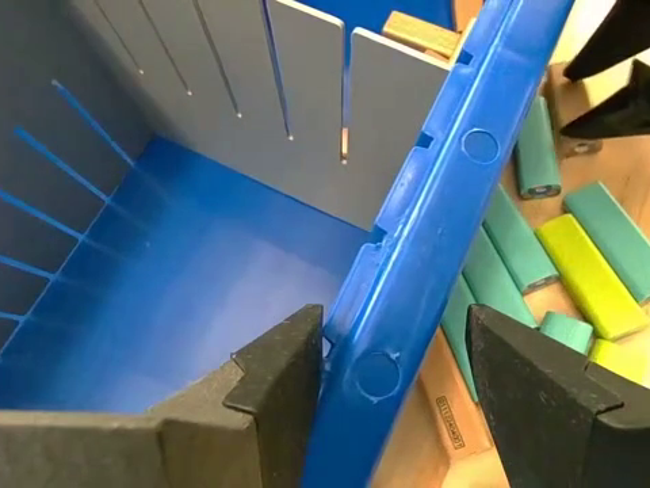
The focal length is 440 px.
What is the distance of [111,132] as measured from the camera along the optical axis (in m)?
0.286

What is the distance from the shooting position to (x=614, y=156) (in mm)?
273

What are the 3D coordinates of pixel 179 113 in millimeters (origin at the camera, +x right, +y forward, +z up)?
(-86, 268, 78)

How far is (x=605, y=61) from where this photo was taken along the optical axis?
274 mm

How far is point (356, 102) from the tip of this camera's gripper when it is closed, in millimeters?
97

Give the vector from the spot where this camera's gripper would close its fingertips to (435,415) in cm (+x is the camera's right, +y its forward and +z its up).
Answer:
(4.5, 13.2, -7.6)

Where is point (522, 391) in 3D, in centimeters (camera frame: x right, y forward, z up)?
(3.5, 7.6, -2.6)

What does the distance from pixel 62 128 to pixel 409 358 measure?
24.9 cm

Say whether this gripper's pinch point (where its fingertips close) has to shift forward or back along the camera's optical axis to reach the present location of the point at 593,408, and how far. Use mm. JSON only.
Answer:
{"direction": "back", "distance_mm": 52}

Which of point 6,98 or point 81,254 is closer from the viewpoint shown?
point 6,98

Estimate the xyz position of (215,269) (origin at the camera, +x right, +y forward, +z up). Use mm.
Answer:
(-68, 280, -16)

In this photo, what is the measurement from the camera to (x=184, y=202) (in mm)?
299

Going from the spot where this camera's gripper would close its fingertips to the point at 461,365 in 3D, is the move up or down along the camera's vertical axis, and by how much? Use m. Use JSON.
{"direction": "down", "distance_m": 0.048}

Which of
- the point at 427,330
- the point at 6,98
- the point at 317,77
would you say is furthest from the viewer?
the point at 6,98

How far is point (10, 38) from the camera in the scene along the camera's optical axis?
21.3 centimetres

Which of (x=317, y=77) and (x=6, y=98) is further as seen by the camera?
(x=6, y=98)

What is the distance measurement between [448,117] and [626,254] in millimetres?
185

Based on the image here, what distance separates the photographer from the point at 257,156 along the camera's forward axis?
264mm

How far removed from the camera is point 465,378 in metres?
0.239

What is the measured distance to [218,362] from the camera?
0.260 m

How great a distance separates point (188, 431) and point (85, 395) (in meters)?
0.281

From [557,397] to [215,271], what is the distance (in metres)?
0.239

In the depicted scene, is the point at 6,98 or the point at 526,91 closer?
the point at 526,91

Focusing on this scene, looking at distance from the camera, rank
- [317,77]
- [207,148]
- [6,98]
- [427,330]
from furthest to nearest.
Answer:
[207,148] > [6,98] > [317,77] > [427,330]

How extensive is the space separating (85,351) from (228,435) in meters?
0.278

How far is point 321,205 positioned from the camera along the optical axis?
274 mm

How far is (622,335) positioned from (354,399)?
20.3 cm
